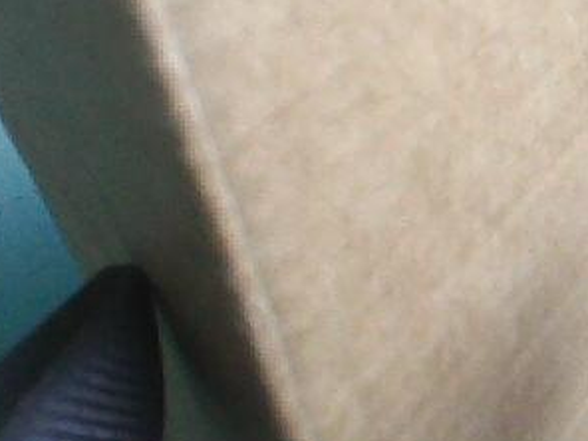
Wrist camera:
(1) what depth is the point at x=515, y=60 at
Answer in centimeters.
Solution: About 12 cm from the camera.
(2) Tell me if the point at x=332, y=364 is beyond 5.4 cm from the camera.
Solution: yep
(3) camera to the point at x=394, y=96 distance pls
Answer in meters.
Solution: Roughly 0.10 m.
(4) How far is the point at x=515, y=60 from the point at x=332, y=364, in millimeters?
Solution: My estimate is 43 mm.
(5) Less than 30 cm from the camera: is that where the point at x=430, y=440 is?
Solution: yep
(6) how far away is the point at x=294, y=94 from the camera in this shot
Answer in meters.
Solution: 0.09 m.
